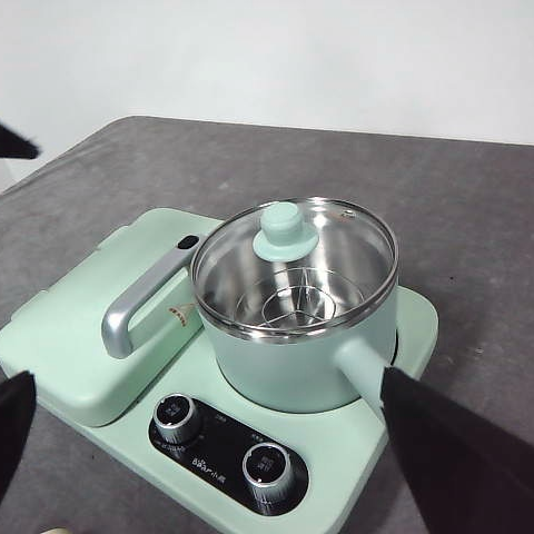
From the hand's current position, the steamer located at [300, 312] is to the right.
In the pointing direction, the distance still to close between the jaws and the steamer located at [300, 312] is 253 mm.
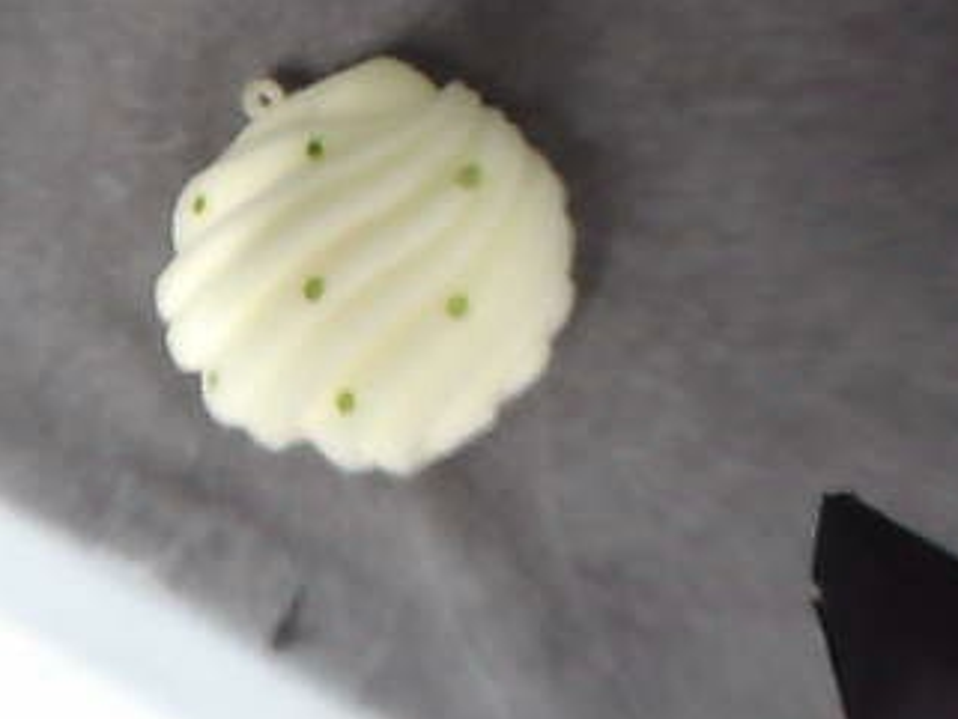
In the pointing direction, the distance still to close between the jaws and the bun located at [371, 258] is 54 mm.
